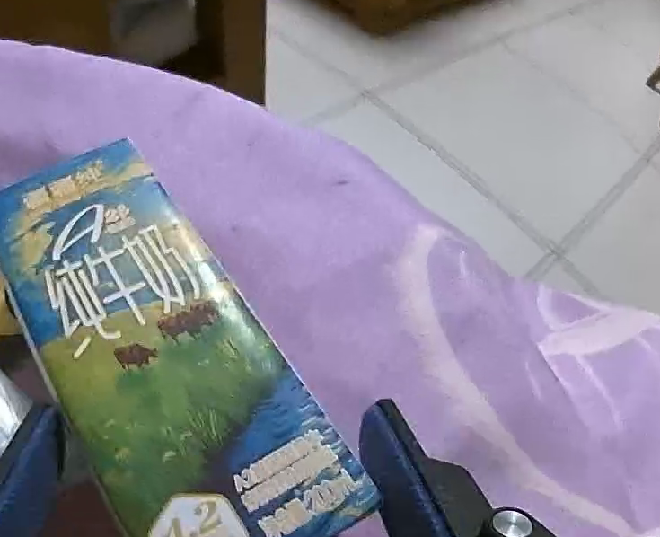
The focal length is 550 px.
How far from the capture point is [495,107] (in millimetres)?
1496

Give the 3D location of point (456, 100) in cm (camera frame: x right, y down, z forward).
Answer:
(36.9, -46.3, 149.0)

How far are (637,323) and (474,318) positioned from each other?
0.119 metres

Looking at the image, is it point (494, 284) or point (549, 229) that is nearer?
point (494, 284)

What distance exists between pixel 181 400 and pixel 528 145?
1.482 m

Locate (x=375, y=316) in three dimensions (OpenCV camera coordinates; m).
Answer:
(0.015, 0.016, 0.183)

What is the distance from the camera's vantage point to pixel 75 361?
107mm

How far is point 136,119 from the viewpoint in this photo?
22.4 centimetres

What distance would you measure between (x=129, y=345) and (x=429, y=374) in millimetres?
98

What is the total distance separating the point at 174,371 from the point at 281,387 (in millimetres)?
23

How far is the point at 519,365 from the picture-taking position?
0.181 metres

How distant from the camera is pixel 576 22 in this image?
1954 mm

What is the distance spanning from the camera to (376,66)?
1.533m

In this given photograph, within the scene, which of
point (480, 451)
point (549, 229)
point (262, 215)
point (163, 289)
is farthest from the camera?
point (549, 229)

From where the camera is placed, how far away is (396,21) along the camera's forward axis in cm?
161.7

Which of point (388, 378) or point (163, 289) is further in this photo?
point (388, 378)

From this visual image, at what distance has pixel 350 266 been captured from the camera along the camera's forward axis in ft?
0.629

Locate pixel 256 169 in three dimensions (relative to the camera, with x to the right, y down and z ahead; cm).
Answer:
(-2.8, -3.8, 21.2)

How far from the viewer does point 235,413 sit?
109 millimetres

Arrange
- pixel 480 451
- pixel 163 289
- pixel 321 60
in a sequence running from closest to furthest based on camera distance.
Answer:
pixel 163 289, pixel 480 451, pixel 321 60

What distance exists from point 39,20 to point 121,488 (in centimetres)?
75.4

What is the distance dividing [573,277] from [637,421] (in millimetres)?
1097

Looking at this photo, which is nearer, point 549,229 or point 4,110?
point 4,110
